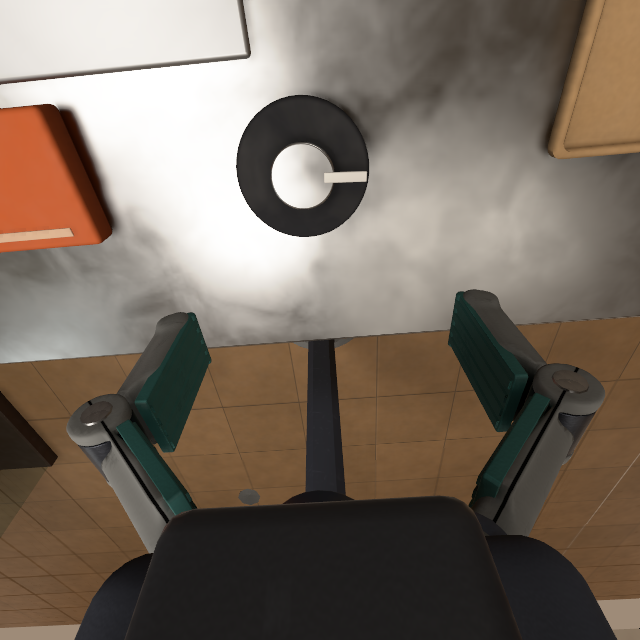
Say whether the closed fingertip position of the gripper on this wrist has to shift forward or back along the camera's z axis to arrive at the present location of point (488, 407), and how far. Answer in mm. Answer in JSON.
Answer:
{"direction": "back", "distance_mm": 29}

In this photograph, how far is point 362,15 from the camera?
251 mm

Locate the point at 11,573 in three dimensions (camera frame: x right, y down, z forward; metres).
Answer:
(-2.523, 2.073, 2.853)

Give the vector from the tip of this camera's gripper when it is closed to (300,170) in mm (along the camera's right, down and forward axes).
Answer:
(-18, -120, 139)

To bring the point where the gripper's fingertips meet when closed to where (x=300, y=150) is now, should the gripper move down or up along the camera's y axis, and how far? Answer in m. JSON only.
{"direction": "up", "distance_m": 0.132}

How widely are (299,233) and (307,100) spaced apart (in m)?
0.102

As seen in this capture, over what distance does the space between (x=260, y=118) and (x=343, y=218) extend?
0.101 meters

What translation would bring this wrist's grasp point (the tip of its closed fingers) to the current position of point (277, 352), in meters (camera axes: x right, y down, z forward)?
(-0.188, 0.139, 1.386)

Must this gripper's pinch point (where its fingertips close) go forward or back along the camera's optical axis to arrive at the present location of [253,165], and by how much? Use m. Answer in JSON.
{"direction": "forward", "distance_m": 0.145}

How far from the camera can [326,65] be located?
26.7 centimetres

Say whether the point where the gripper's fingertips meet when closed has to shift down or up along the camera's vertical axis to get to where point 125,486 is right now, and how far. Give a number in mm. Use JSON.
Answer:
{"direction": "down", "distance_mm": 37}

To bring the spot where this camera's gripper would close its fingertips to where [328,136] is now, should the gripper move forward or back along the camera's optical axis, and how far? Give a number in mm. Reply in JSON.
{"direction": "forward", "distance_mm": 134}

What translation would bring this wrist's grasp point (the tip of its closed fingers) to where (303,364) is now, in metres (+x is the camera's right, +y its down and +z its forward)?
(-0.076, 0.197, 1.429)

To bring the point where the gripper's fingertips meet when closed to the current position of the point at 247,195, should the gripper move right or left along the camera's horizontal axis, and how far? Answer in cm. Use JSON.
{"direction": "left", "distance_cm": 6.4}

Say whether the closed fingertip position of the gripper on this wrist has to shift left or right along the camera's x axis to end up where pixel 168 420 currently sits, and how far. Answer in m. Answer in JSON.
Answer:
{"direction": "left", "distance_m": 0.048}

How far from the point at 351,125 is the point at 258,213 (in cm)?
10.3

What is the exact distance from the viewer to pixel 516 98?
28.2 centimetres

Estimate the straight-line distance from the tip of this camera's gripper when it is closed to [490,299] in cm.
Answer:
5.9

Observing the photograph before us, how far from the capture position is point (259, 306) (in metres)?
0.394

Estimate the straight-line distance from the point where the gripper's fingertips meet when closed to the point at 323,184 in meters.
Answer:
0.183
